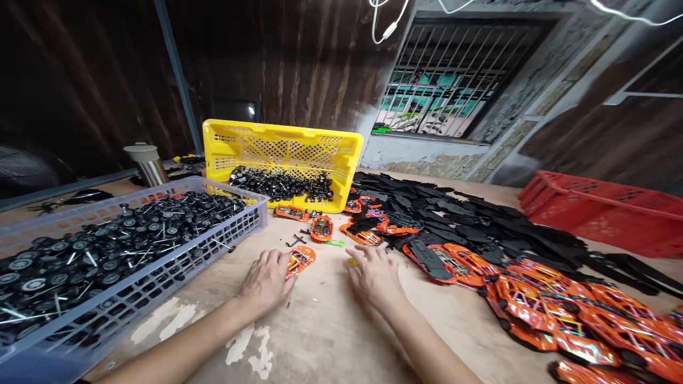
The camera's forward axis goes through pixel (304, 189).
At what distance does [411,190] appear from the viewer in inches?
41.93

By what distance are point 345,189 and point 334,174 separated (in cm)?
19.9

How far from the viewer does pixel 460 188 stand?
1.500 m

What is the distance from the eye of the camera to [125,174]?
1.131m

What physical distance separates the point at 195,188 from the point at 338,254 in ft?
2.014

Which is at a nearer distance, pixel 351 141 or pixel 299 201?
pixel 351 141

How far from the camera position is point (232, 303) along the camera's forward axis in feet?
0.846

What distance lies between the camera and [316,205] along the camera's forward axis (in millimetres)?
730

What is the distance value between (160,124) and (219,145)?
4.516m

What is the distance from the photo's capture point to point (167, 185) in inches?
23.17

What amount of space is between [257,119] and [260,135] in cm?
403.1

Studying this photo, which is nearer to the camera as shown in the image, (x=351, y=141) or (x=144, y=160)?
(x=351, y=141)

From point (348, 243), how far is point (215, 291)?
1.230 feet

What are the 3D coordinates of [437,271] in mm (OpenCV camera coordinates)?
(354, 290, 442)

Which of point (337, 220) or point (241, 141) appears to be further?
point (241, 141)

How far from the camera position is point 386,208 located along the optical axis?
744 millimetres

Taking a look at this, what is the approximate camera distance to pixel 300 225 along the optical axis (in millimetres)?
585

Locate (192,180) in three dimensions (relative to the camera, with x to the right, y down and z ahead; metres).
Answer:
(-0.432, -0.047, 0.637)

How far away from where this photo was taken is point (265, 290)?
0.908 ft

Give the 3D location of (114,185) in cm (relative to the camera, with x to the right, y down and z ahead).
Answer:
(-117.3, -3.4, 102.1)

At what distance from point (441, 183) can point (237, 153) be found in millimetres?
1706
